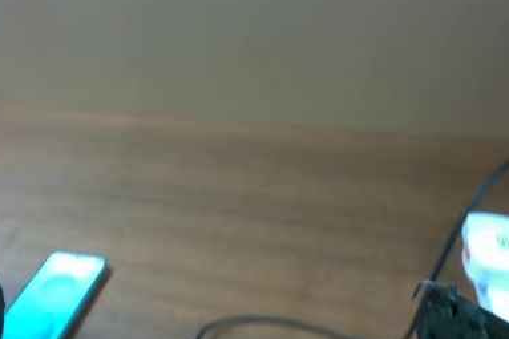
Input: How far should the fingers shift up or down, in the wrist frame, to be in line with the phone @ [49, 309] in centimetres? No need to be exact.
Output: Roughly 23 centimetres down.
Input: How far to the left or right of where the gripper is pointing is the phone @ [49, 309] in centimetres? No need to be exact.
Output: Around 15 centimetres left.
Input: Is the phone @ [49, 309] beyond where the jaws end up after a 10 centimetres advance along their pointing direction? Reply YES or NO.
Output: YES.
